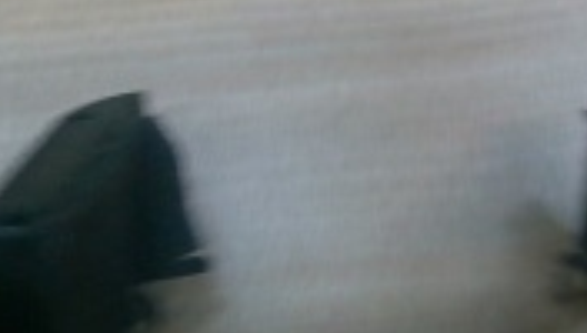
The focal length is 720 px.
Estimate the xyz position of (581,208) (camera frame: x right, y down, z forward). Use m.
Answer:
(0.042, 0.006, 0.106)

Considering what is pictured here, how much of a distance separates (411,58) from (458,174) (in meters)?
0.02

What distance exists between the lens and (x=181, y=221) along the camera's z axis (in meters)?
0.09

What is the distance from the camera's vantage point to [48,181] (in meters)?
0.07

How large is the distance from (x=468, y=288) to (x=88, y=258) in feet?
0.18

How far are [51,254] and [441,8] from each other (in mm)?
80

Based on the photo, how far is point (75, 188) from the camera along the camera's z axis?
7.2 centimetres

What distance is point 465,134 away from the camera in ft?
0.36

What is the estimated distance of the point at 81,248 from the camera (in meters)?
0.07

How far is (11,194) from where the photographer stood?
69 millimetres

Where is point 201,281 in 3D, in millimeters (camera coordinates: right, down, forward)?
(-13, 16, 102)

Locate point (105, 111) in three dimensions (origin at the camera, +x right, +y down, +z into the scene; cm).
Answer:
(-2.3, -0.7, 8.9)

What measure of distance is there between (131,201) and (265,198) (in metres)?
0.03

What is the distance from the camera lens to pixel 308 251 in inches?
4.09

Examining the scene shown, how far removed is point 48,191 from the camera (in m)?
0.07

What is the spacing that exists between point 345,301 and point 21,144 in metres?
0.05

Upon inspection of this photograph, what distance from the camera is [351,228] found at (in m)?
0.10

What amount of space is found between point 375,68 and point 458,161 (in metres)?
0.02
